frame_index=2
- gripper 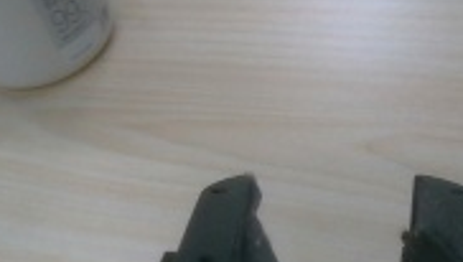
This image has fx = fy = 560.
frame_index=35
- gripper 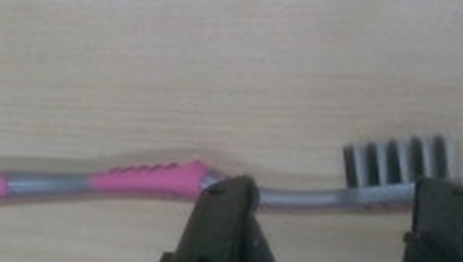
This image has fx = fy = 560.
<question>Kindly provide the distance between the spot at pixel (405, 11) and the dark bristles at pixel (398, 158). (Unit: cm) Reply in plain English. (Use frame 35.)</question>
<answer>They're about 3.9cm apart.</answer>
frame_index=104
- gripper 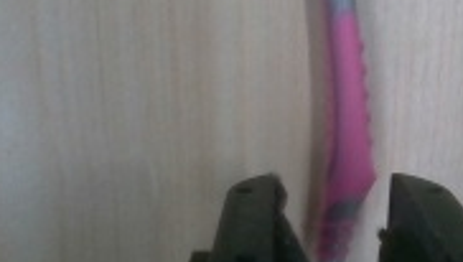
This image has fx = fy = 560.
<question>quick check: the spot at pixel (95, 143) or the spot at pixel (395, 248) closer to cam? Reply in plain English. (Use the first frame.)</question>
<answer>The spot at pixel (395, 248) is closer to the camera.</answer>
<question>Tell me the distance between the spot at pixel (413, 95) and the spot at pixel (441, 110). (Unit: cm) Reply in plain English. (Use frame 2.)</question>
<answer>I get 1.3cm.</answer>
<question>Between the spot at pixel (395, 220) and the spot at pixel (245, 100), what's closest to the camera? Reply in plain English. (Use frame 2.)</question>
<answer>The spot at pixel (395, 220) is nearer the lens.</answer>
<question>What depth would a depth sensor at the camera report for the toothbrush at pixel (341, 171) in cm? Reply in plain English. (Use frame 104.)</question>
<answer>Approximately 12.0cm.</answer>
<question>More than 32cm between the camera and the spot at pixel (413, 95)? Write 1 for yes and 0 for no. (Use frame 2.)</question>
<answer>0</answer>
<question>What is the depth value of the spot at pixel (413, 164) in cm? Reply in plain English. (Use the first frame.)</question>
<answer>The depth is 19.6cm.</answer>
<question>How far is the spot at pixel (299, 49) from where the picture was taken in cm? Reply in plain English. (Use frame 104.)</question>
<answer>The depth is 11.8cm.</answer>
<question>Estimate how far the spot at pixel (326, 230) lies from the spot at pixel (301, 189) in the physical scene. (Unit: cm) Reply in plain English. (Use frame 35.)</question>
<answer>~1.4cm</answer>
